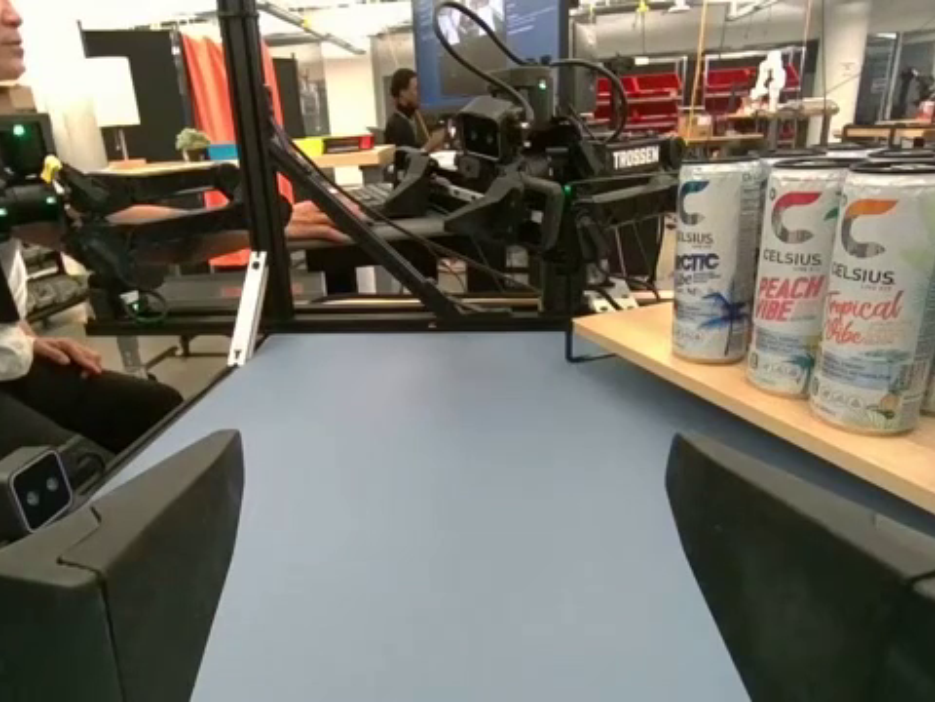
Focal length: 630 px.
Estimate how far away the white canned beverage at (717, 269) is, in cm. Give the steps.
True span ≈ 16.0 cm
Endpoints: (713, 362), (722, 161)
Apparent span = √((722 − 713)² + (362 − 161)²) = 201 px
Distance from the camera = focal length × true span / apparent span = 630 × 16.0 / 201 = 50.1 cm
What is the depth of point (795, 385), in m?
0.44
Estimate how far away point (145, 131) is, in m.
3.69
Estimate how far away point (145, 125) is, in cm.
368.8
